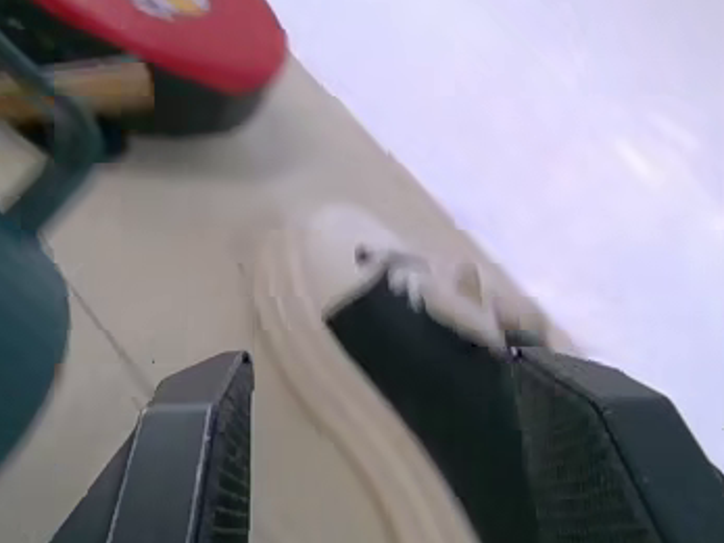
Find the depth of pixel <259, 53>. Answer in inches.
~17.6 inches
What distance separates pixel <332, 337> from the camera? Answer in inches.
~14.7 inches
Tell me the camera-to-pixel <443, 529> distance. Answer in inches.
~12.7 inches
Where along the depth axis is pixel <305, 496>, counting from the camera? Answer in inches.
~13.5 inches
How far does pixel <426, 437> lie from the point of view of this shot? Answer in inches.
~13.6 inches
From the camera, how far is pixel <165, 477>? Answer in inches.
~2.7 inches
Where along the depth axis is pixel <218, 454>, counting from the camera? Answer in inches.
~2.9 inches
